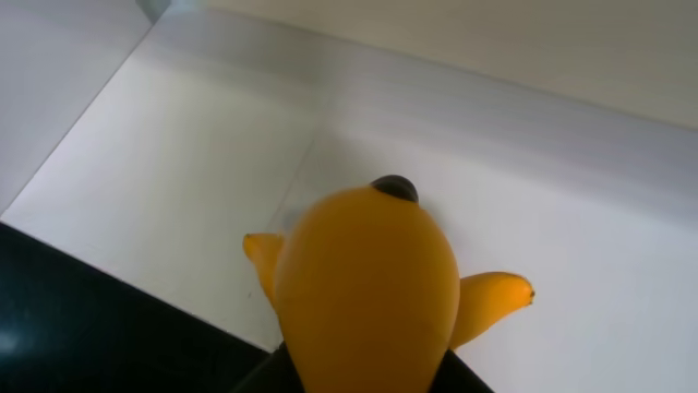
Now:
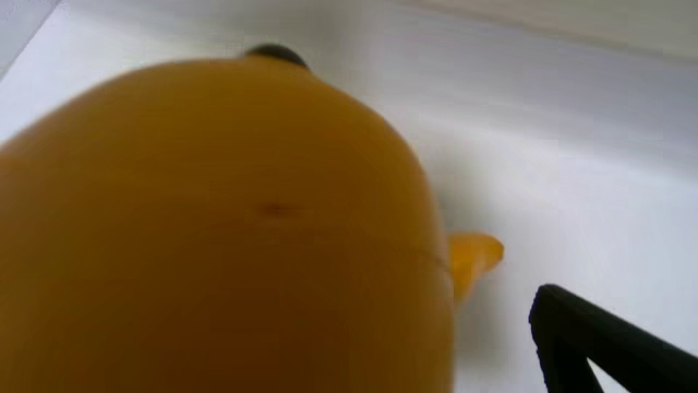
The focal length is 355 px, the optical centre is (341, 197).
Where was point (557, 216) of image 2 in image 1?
[569, 255]
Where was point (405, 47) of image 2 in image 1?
[435, 104]
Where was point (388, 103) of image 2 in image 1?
[422, 152]
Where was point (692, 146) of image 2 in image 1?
[681, 199]
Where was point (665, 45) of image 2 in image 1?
[656, 112]
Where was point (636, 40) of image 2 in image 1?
[631, 107]
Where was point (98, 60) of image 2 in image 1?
[164, 104]
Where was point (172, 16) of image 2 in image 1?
[230, 68]
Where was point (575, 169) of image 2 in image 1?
[583, 215]
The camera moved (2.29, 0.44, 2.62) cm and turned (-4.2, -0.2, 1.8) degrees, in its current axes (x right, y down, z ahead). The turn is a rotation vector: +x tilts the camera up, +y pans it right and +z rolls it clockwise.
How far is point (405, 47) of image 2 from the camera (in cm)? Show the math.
Same point in image 1: (435, 104)
Lens distortion: small
With the camera's turn undone = (435, 104) rotated by (4.2, 0.2, -1.8) degrees = (435, 72)
Shift in x = 435 - 405 = 30 px
Pixels from centre = 435 - 341 = 94 px
Depth = (focal length * move right - pixels from centre * move ahead) / shift = (355 * 2.29 - 94 * 2.62) / 30 = (812.95 - 246.28) / 30 = 566.67 / 30 = 18.9 cm
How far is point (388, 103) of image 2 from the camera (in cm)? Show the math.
Same point in image 1: (422, 152)
Lens distortion: small
With the camera's turn undone = (422, 152) rotated by (4.2, 0.2, -1.8) degrees = (422, 123)
Shift in x = 422 - 388 = 34 px
Pixels from centre = 422 - 341 = 81 px
Depth = (focal length * move right - pixels from centre * move ahead) / shift = (355 * 2.29 - 81 * 2.62) / 34 = (812.95 - 212.22) / 34 = 600.73 / 34 = 17.7 cm
